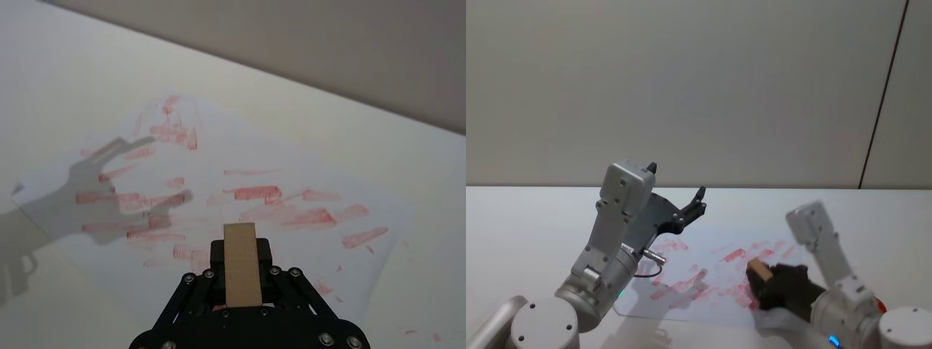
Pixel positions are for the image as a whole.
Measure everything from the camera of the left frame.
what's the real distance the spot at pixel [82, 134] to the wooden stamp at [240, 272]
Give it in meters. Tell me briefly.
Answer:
0.258 meters or so.
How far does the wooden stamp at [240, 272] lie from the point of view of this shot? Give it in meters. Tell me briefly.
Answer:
0.140 meters.
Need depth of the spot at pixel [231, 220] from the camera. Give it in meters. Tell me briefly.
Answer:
Approximately 0.243 meters.
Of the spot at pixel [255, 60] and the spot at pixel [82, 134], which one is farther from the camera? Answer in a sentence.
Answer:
I think the spot at pixel [255, 60].
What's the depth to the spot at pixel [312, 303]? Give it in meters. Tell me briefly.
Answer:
Estimated at 0.126 meters.
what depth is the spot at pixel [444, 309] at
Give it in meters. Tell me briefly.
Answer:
0.198 meters from the camera.
